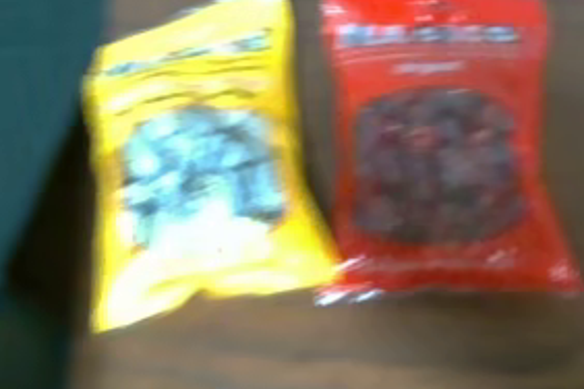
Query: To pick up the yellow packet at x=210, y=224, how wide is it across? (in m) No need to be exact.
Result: 0.10
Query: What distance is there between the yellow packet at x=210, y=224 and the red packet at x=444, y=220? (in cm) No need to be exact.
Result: 10
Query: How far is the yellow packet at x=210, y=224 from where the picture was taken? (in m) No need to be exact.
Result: 0.31
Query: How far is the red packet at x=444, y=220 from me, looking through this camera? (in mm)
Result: 298
